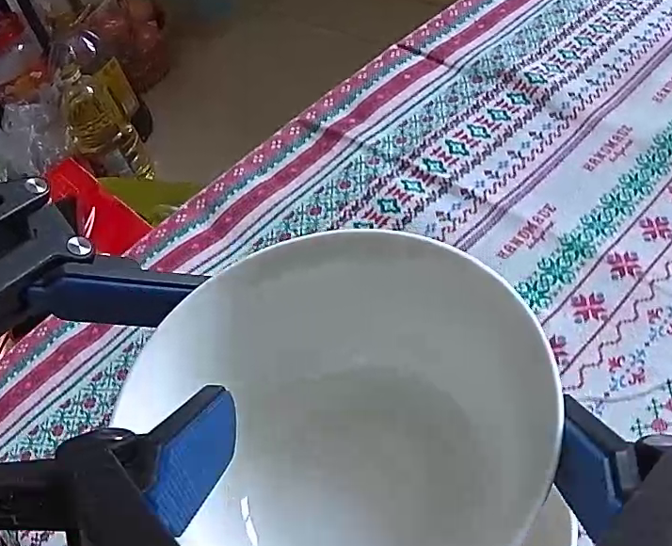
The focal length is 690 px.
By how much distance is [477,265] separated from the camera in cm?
14.8

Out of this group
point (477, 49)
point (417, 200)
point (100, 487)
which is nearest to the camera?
point (100, 487)

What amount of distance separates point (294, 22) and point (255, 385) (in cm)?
151.1

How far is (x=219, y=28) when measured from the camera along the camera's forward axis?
1580mm

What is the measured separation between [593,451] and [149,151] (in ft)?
4.446

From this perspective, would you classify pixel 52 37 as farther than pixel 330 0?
No

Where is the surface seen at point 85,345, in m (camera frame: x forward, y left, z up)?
(0.354, 0.132, -0.038)

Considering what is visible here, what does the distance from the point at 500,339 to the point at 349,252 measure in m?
0.042

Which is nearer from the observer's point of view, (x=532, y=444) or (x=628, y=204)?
(x=532, y=444)

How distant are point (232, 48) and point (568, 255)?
1.375m

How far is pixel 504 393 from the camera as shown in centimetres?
14.2

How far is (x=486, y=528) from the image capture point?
136 millimetres

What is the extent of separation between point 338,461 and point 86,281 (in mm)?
80

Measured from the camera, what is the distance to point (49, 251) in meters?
0.179

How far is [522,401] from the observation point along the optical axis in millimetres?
136

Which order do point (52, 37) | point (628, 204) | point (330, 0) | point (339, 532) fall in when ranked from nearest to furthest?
point (339, 532) < point (628, 204) < point (52, 37) < point (330, 0)

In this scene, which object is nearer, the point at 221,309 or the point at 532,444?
the point at 532,444

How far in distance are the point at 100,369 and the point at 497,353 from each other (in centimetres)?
25.1

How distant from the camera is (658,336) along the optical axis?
27.2cm

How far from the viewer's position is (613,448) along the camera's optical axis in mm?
106

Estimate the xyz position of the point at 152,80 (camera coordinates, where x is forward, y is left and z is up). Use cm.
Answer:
(148.1, 40.9, 42.1)

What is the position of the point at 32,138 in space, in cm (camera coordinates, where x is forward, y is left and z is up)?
(116.0, 54.5, 23.3)

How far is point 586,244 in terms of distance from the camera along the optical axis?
1.020ft
